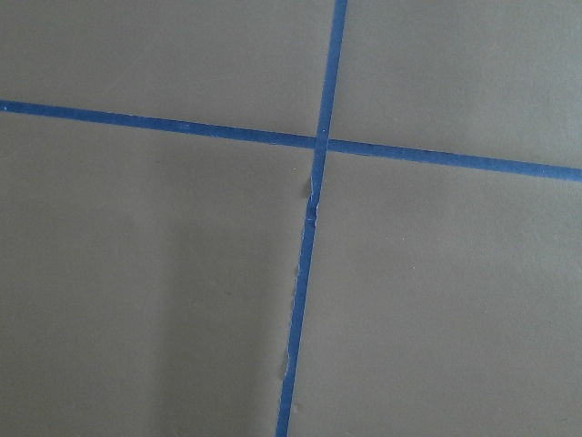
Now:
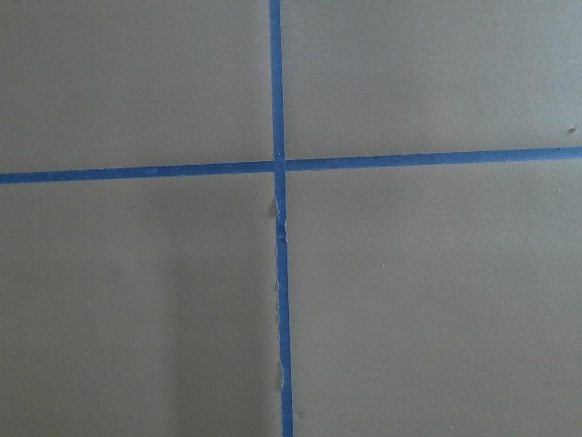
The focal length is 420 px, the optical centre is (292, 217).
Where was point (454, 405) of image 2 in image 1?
[461, 425]
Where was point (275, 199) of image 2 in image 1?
[310, 179]
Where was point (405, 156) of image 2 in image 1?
[458, 155]
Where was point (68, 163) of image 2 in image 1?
[96, 103]
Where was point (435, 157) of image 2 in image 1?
[490, 162]
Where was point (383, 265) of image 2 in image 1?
[413, 267]
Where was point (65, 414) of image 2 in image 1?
[56, 365]
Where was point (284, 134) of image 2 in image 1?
[332, 110]
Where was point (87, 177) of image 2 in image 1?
[114, 121]
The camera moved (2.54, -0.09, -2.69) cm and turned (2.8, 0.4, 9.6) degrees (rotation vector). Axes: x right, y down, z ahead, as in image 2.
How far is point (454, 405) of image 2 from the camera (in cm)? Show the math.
Match in image 1: (461, 425)
Lens distortion: small
With the camera's turn undone = (461, 425) rotated by (-2.8, -0.4, -9.6) degrees = (496, 419)
Parallax in x = 496 - 454 = 42 px
Pixels from centre = 496 - 292 = 204 px
Depth = (focal length * move right - pixels from centre * move ahead) / parallax = (420 * 2.54 - 204 * (-2.69)) / 42 = (1066.8 - (-548.76)) / 42 = 1615.56 / 42 = 38.5 cm
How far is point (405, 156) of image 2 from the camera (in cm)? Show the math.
Match in image 1: (458, 155)
Lens distortion: small
With the camera's turn undone = (458, 155) rotated by (-2.8, -0.4, -9.6) degrees = (443, 150)
Parallax in x = 443 - 405 = 38 px
Pixels from centre = 443 - 292 = 151 px
Depth = (focal length * move right - pixels from centre * move ahead) / parallax = (420 * 2.54 - 151 * (-2.69)) / 38 = (1066.8 - (-406.19)) / 38 = 1472.99 / 38 = 38.8 cm
